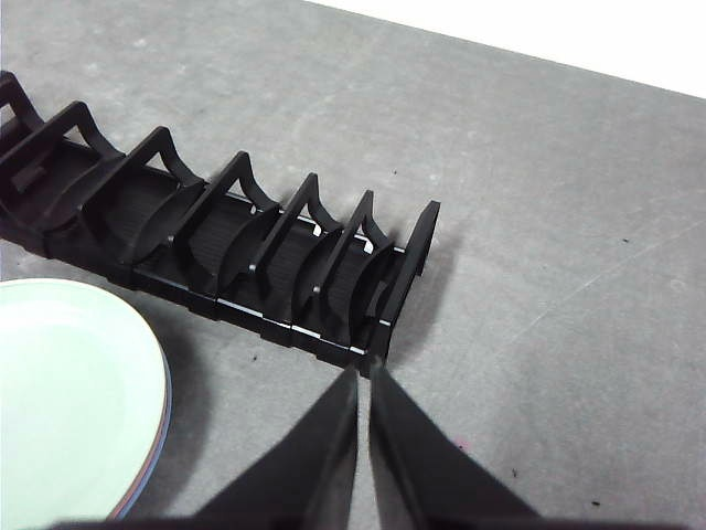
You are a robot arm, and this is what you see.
Query: The spot at pixel <427, 281> closer than the spot at pixel <311, 41>?
(a) No
(b) Yes
Result: b
Query: distance camera the spot at pixel <367, 317>
(a) 9.4 centimeters
(b) 37.8 centimeters
(c) 4.7 centimeters
(d) 18.8 centimeters
Result: b
Query: Work out how far the spot at pixel <468, 362> is from the camera's viewpoint.
(a) 62.6 centimeters
(b) 37.8 centimeters
Result: b
Query: Depth reading at the spot at pixel <62, 237>?
(a) 23.9 centimeters
(b) 14.6 centimeters
(c) 64.5 centimeters
(d) 39.3 centimeters
Result: d
